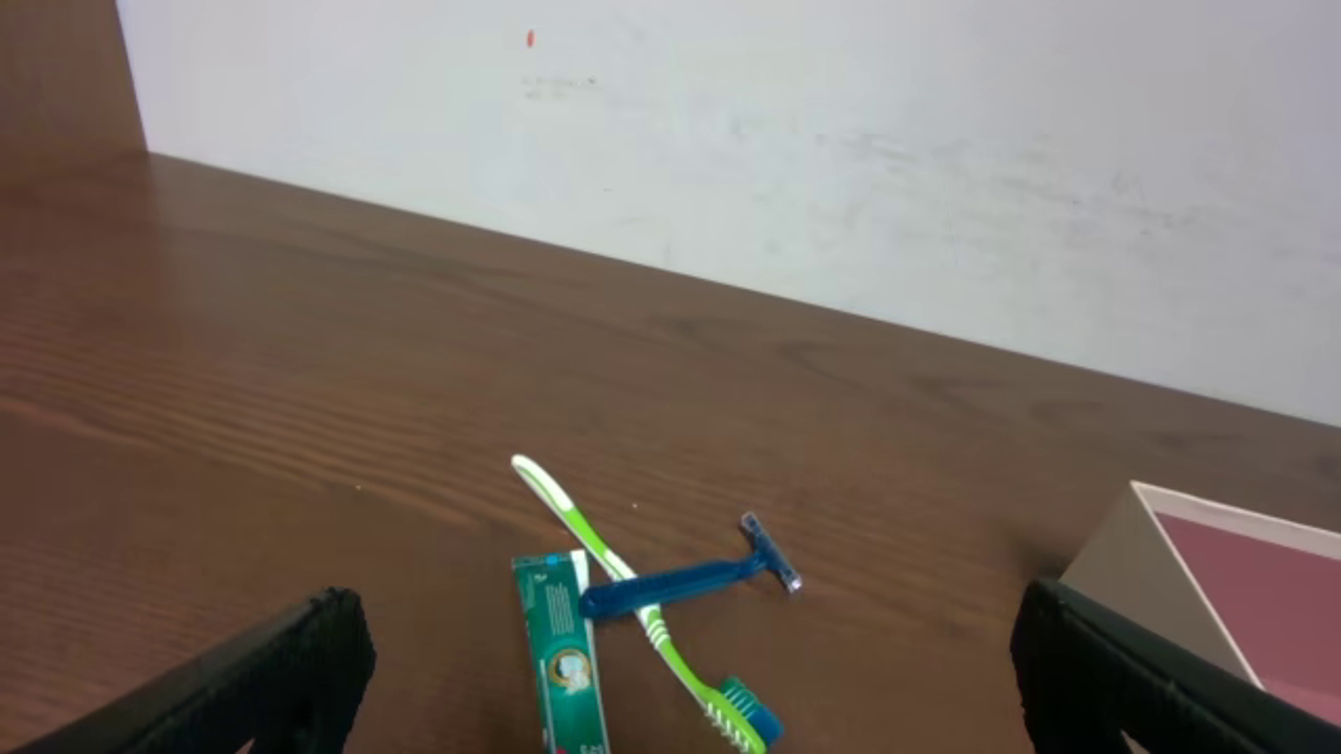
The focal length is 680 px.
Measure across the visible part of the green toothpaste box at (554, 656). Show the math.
Physical size ≈ 2.3 cm
Opposite edges: (531, 659), (593, 651)
Apparent size = √((593 - 531)² + (659 - 651)²) = 63 px
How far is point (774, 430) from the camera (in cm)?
43.9
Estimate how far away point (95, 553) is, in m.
0.273
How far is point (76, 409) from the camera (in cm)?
33.8
